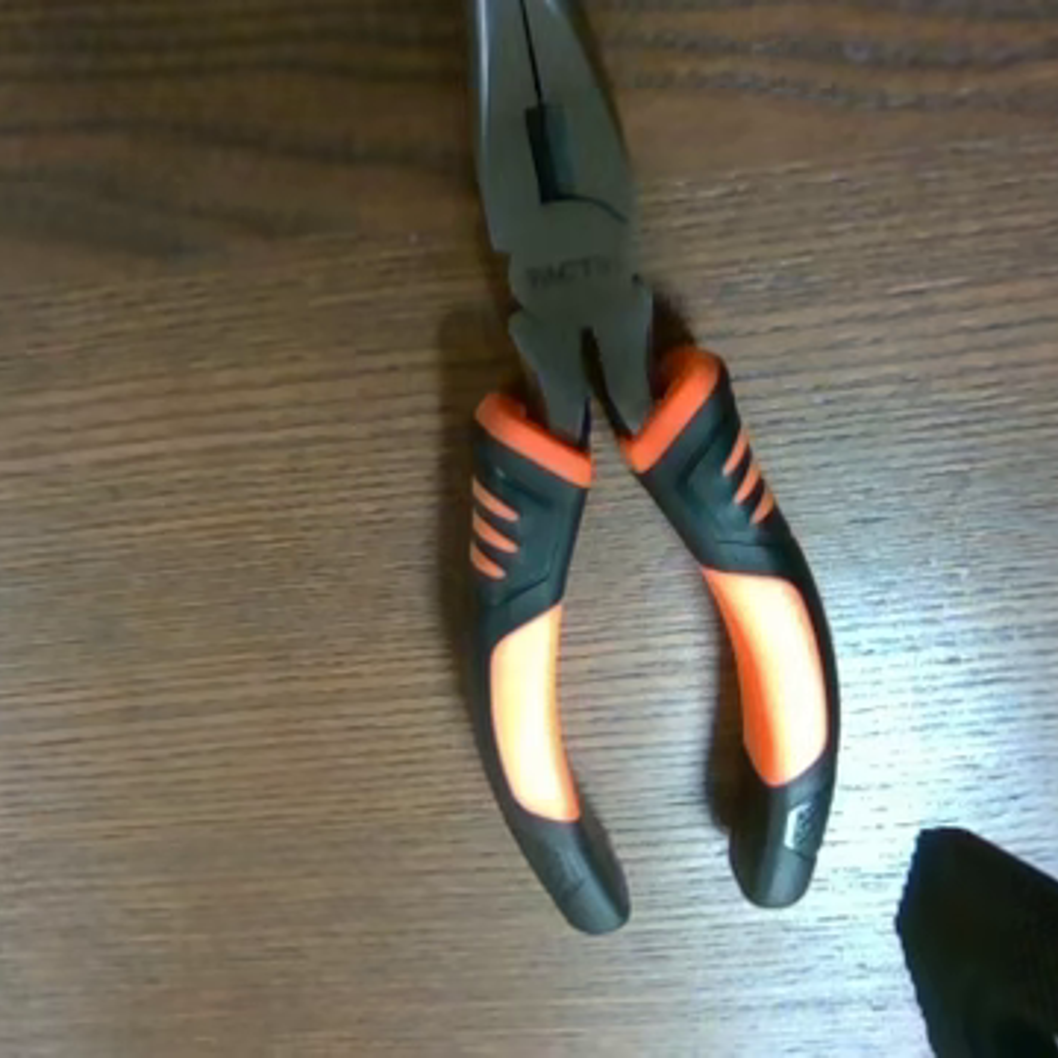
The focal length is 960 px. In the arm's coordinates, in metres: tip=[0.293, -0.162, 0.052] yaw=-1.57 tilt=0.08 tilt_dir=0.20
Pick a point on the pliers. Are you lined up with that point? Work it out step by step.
Pliers: at (551, 151)
Where the gripper would land: (449, 610)
Gap right in the image ~ 0.012 m
Gap up in the image ~ 0.069 m
Image right, in the arm's axes = (cos(yaw), sin(yaw)) = (cos(-1.57), sin(-1.57)) = (0.001, -1.000)
Image up, in the arm's axes = (-sin(yaw), cos(yaw)) = (1.000, 0.001)
Move = gap right * image right + gap up * image up = 0.012 * (0.001, -1.000) + 0.069 * (1.000, 0.001) = (0.069, -0.012) m
New position = tip + move = (0.293, -0.162) + (0.069, -0.012) = (0.362, -0.174) m
Length of the move = sqrt(0.069**2 + (-0.012)**2) = 0.070 m
Lined up (within 0.02 m)? 0.070 >= 0.02, so no
